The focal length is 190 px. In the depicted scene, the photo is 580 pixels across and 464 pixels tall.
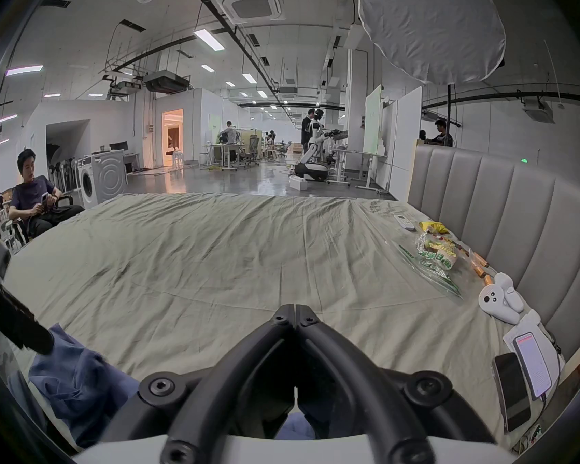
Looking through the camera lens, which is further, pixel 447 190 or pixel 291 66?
pixel 291 66

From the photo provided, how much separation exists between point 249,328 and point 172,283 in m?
0.205

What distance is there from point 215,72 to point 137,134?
3733 millimetres

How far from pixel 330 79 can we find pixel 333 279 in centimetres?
770.5

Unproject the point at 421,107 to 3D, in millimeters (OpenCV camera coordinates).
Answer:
(1666, -1581, 1745)

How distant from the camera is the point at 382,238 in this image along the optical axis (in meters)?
0.586

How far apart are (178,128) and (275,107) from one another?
12.464 ft

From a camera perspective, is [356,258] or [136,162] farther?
[136,162]

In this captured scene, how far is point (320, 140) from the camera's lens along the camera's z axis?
3.626m

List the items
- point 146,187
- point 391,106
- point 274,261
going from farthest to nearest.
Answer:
point 146,187, point 391,106, point 274,261

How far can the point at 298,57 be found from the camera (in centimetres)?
514.5

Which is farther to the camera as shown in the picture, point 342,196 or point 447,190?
point 342,196

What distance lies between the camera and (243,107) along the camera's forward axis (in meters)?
6.259

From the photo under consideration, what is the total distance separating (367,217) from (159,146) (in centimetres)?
801.9

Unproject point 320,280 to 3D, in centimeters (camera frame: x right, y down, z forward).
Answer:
(6.4, 10.5, 40.3)

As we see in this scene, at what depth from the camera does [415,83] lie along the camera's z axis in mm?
4419

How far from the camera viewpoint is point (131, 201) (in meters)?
0.876

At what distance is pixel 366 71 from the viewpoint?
4.221 m

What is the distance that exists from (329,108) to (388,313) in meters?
7.489

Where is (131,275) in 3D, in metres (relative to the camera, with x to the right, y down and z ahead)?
(-0.376, 0.107, 0.355)

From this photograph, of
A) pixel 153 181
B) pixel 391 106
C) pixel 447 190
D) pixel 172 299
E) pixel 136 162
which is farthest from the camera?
pixel 136 162

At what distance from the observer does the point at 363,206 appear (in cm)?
89.9

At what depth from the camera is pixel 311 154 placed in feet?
12.474
